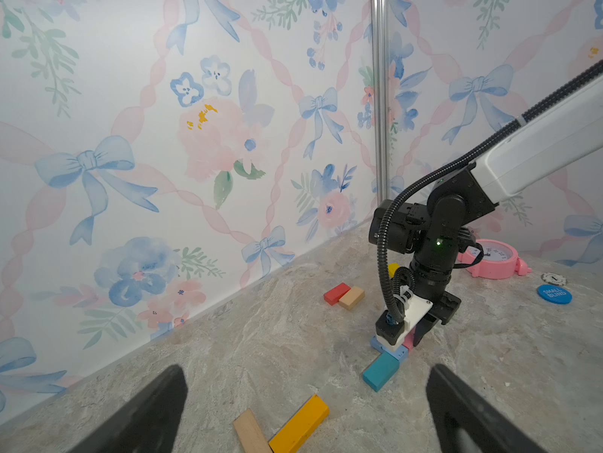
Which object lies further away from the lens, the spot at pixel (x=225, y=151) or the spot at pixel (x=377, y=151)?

spot at pixel (x=377, y=151)

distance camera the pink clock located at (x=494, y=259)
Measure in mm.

571

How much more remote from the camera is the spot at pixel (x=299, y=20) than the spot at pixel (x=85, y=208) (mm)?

163

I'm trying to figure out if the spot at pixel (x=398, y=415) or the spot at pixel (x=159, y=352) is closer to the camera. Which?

spot at pixel (x=398, y=415)

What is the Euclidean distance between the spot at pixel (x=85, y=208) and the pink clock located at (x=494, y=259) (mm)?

861

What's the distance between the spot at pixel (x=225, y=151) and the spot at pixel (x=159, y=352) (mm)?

441

